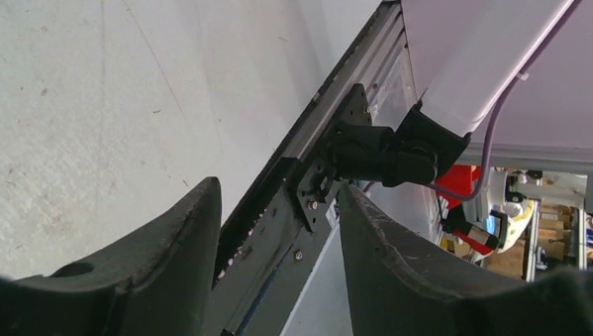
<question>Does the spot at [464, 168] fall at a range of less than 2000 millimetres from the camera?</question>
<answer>yep</answer>
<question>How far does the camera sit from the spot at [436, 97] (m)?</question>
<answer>The camera is 0.390 metres from the spot at [436, 97].</answer>
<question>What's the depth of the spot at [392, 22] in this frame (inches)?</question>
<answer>Around 25.5 inches.</answer>
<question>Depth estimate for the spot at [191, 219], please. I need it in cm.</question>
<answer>It's about 10.6 centimetres away.</answer>
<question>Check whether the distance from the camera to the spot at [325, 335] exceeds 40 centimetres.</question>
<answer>yep</answer>
